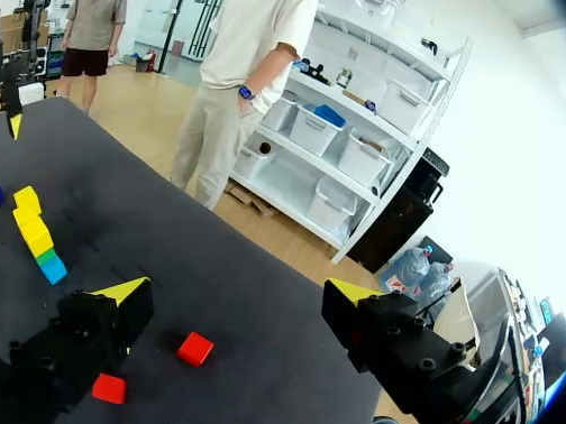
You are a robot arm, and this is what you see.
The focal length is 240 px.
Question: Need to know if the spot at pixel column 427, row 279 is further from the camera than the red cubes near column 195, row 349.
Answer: yes

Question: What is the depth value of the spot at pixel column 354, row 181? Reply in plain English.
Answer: Seen from the camera, the spot at pixel column 354, row 181 lies at a depth of 54.4 inches.

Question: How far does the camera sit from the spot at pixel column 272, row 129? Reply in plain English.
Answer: From the lens, the spot at pixel column 272, row 129 is about 56.0 inches away.

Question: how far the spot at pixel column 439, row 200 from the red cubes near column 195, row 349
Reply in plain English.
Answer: distance from the spot at pixel column 439, row 200 to the red cubes near column 195, row 349 is roughly 72.9 inches

